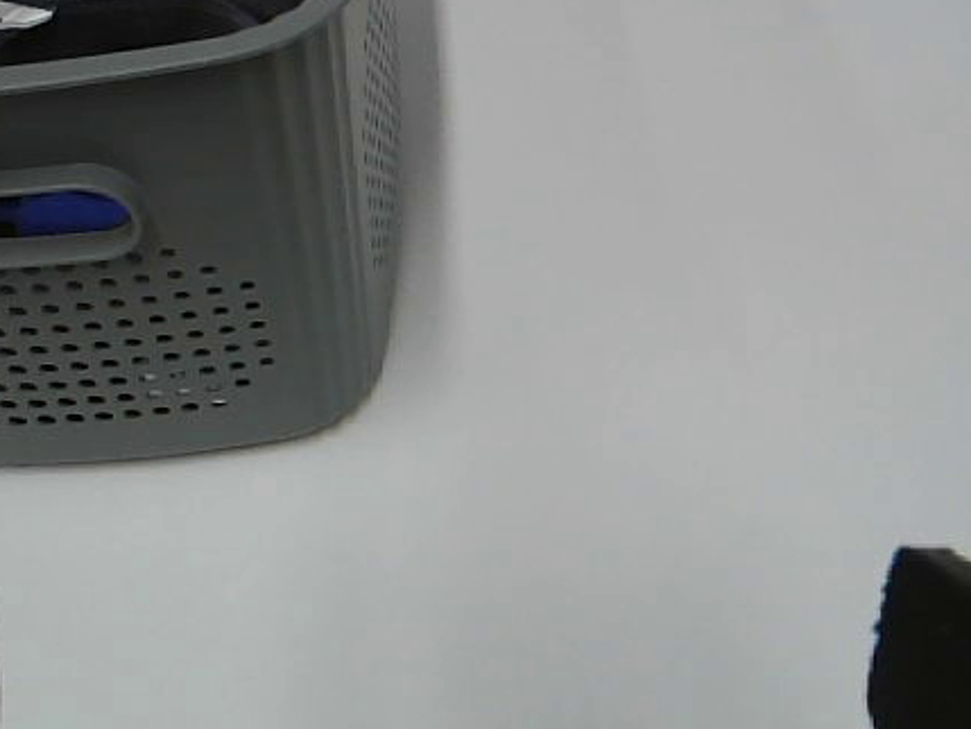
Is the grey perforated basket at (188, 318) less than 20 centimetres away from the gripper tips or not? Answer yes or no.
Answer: no
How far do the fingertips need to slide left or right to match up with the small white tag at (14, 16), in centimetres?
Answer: 15.6 centimetres left
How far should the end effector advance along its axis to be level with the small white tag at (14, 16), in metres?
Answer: 0.346 metres
